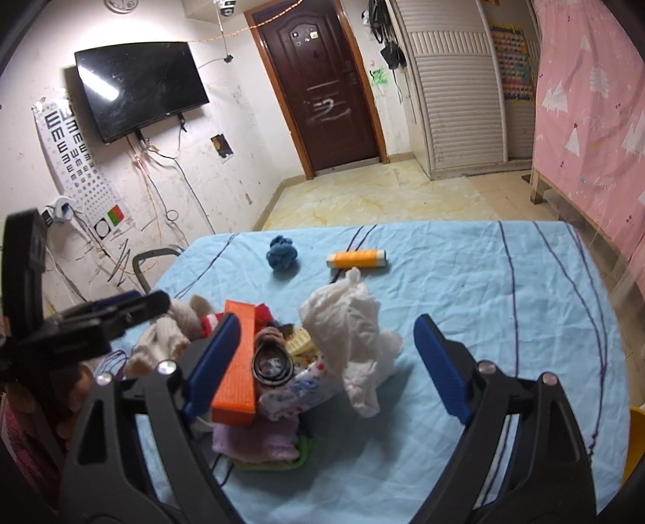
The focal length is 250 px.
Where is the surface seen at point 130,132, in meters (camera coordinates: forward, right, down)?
(0.802, -0.946, -0.584)

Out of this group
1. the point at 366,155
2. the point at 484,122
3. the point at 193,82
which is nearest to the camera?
the point at 193,82

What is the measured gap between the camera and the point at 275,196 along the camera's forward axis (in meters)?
2.437

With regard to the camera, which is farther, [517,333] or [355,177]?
[355,177]

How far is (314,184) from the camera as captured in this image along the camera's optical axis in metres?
2.498

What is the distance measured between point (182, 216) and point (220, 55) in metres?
1.664

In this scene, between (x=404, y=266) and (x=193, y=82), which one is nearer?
(x=404, y=266)

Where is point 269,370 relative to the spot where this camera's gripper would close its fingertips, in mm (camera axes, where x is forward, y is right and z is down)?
(1, -34, 31)

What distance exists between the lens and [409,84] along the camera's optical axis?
1494mm

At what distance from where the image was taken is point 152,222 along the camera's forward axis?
0.994 meters

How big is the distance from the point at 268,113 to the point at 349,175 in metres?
1.071

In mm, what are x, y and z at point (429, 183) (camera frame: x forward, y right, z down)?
(1870, 849, -586)

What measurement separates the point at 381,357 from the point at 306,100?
2597mm

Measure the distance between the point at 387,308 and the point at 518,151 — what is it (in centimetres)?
237.1

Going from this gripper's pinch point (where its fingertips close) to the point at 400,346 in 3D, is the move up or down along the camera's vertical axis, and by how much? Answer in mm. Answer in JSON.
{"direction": "down", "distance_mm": 24}

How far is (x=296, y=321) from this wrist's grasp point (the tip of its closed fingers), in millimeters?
93

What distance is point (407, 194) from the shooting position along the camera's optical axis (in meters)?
1.825

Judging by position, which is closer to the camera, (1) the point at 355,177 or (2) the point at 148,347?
(2) the point at 148,347

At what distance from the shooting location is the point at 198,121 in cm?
137.3

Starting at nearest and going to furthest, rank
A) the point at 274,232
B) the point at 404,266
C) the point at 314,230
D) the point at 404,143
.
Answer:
the point at 404,266 → the point at 314,230 → the point at 274,232 → the point at 404,143

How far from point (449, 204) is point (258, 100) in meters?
2.038

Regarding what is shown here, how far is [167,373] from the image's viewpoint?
0.059 m

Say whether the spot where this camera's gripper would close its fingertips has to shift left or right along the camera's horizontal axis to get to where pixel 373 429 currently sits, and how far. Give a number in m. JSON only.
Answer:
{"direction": "right", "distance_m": 0.028}

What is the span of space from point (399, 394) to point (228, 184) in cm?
185.2

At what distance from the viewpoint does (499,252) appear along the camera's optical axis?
193 mm

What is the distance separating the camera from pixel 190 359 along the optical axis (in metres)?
0.070

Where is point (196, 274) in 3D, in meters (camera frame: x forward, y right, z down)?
(0.327, -0.191, 0.029)
